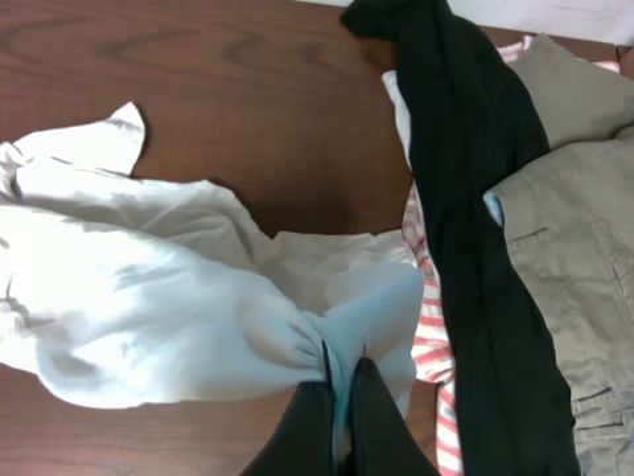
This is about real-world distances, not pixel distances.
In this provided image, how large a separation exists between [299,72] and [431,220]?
24.1cm

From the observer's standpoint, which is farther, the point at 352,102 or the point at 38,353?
the point at 352,102

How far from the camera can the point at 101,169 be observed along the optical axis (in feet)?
1.479

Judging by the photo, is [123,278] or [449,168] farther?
[449,168]

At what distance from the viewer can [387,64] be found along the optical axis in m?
0.539

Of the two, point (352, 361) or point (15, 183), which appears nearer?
point (352, 361)

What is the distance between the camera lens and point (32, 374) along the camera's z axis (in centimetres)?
39.3

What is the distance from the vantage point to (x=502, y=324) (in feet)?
1.326

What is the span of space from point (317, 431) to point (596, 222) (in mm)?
487

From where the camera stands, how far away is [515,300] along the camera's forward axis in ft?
1.356

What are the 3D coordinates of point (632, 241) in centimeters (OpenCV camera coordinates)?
(34.0, 0.4, 43.7)

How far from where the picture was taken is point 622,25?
1.860 ft

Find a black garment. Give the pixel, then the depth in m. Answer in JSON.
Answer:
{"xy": [468, 158], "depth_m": 0.458}

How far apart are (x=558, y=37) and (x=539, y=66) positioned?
12.7 cm

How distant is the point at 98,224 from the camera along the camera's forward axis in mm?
404

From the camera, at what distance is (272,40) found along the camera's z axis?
52.7 centimetres

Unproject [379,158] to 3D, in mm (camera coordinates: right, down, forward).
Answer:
(74, -93, 498)

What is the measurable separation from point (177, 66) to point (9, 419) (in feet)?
1.262
